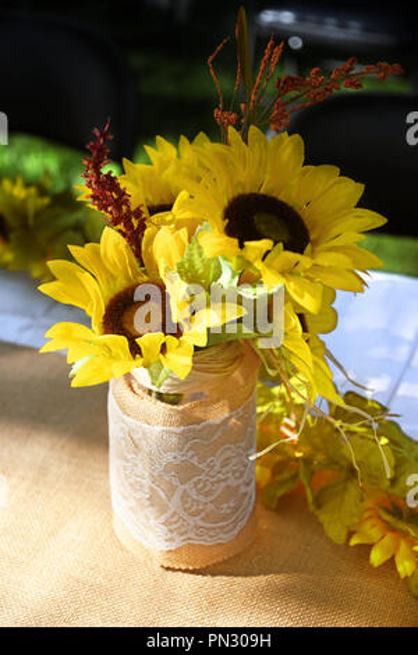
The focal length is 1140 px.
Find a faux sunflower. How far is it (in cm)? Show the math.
Position in the image: (120, 310)
Opposite edges: (42, 284), (204, 346)
Size in the image = sqrt((204 - 42)^2 + (346 - 284)^2) = 173 px
True size: about 10.9 cm
Distance from the camera = focal length * true size / size in the image = 1140 * 10.9 / 173 = 71.8 cm
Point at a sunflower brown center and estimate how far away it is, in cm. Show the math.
Position in the image: (265, 222)
Opposite edges: (225, 209), (308, 234)
Size in the image = sqrt((308 - 225)^2 + (234 - 209)^2) = 87 px
True size: about 5.5 cm
Distance from the camera = focal length * true size / size in the image = 1140 * 5.5 / 87 = 72.1 cm
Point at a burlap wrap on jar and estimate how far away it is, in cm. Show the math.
Position in the image: (187, 466)
Opposite edges: (170, 566), (209, 349)
Size in the image = sqrt((209 - 170)^2 + (566 - 349)^2) = 220 px
True size: about 14.9 cm
Distance from the camera = focal length * true size / size in the image = 1140 * 14.9 / 220 = 77.2 cm
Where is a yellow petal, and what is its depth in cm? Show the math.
Position in the image: (119, 258)
Opposite edges: (105, 227), (133, 283)
Size in the image = sqrt((133 - 105)^2 + (283 - 227)^2) = 63 px
True size: about 4.0 cm
Distance from the camera = focal length * true size / size in the image = 1140 * 4.0 / 63 = 72.4 cm
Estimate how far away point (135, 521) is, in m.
0.796
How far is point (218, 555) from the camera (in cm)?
81.2
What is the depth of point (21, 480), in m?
0.887
